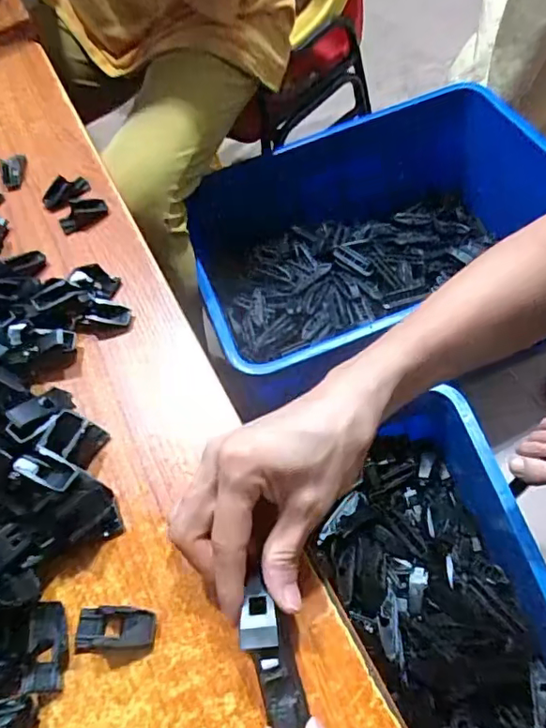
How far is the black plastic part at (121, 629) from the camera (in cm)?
27.5
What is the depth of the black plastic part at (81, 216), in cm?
44.3
